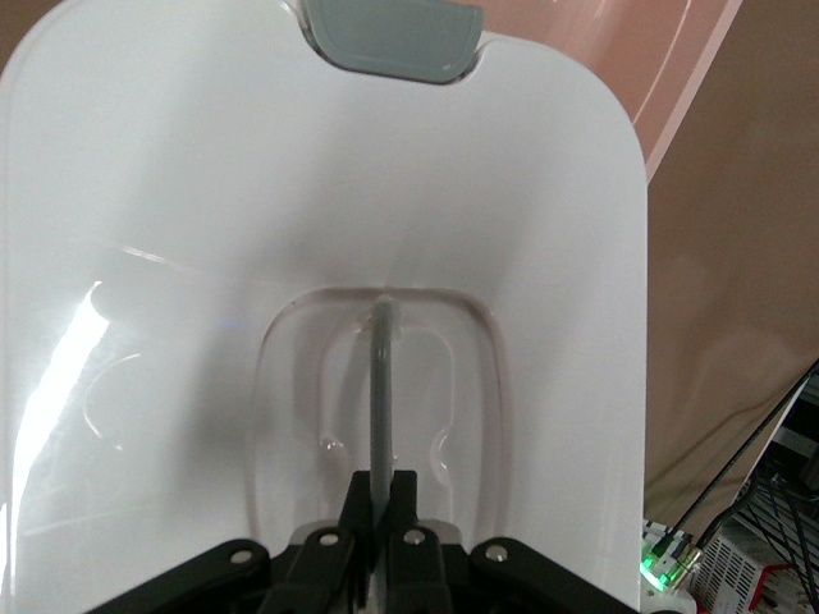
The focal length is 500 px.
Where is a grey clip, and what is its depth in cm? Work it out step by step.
Location: (390, 32)
Opposite edges: (309, 42), (477, 42)
Size in pixels = 477 − 309 = 168 px
Physical size ≈ 6.0 cm
Distance = focal length × physical size / size in pixels = 500 × 6.0 / 168 = 17.9 cm
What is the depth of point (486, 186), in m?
0.194
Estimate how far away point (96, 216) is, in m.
0.161
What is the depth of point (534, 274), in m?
0.202
